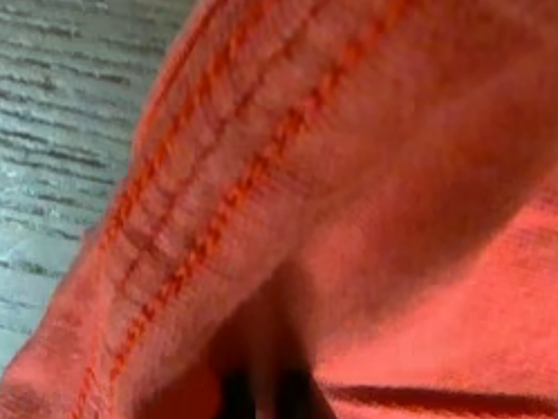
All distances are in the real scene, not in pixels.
The point at (x=292, y=34) from the point at (x=292, y=312), distance?
around 34 millimetres
Compute the norm of the vector from the point at (x=265, y=21) to the point at (x=144, y=256).
around 32 millimetres
What's the distance from my viewpoint to the point at (x=292, y=34)?
around 69 millimetres
Find the real distance, not the image one, between the point at (x=128, y=187) and the point at (x=377, y=54).
around 34 millimetres
What's the distance to the point at (x=128, y=187) from the camera position?
around 85 millimetres
Report the depth value at the point at (x=377, y=54).
around 67 millimetres
Find the distance between the point at (x=144, y=256) and the camera.
around 85 millimetres
depth from camera for the point at (x=449, y=81)
around 69 millimetres
